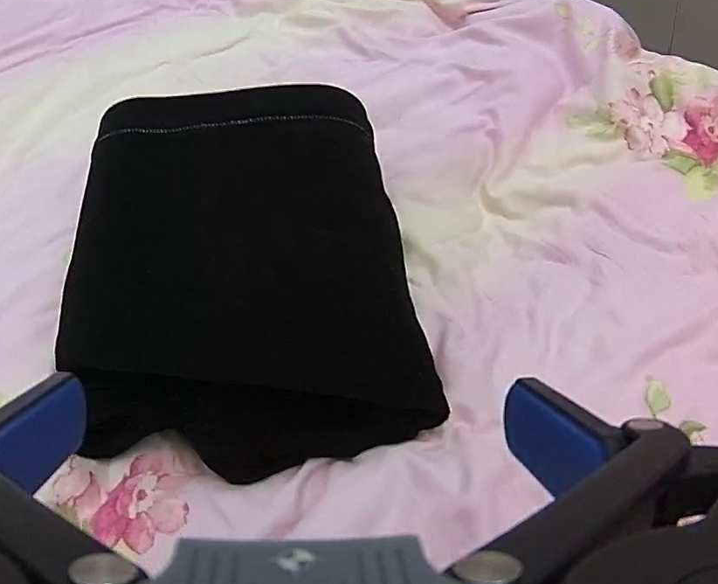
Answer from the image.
- Judging by depth only, is pixel (x=211, y=525) nearer to the viewer than pixel (x=445, y=100)? Return JSON.
- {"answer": true}
- What distance separates pixel (x=493, y=130) from the camera? I need it in cm. Return JSON.
- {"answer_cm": 62.4}
- How far away from the viewer does pixel (x=497, y=60) sit? I need it in cm. Return JSON.
- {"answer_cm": 66.9}
- From this vantage point, how far off is pixel (x=376, y=483)? I need it in cm. Return JSON.
- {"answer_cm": 39.1}
- I wonder if pixel (x=421, y=356) is further away from the camera than pixel (x=149, y=52). Return JSON.
- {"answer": false}
